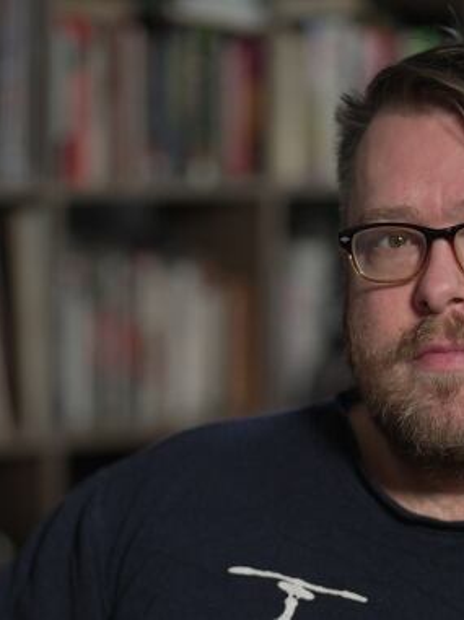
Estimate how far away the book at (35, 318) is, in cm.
278.5
